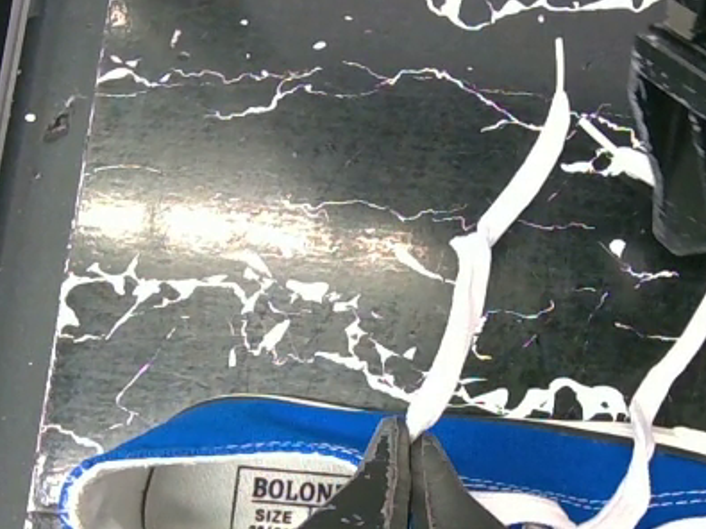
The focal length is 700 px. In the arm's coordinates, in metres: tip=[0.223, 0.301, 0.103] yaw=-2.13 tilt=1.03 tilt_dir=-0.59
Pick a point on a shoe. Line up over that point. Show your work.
Shoe: pixel (218, 483)
Going straight down, the gripper lands at: (404, 458)
Gap right in the picture ≈ -0.058 m
Gap up in the picture ≈ -0.007 m
Picture right, in the arm's axes = (cos(yaw), sin(yaw)) = (cos(-2.13), sin(-2.13)) = (-0.531, -0.848)
Picture up, in the arm's axes = (-sin(yaw), cos(yaw)) = (0.848, -0.531)
Move = gap right × picture right + gap up × picture up = -0.058 × (-0.531, -0.848) + (-0.007) × (0.848, -0.531) = (0.025, 0.053) m
Target = tip + move = (0.223, 0.301) + (0.025, 0.053) = (0.248, 0.354) m
Length of the move = √(0.025² + 0.053²) = 0.059 m
Already lined up (within 0.02 m)? 0.059 ≥ 0.02, so no
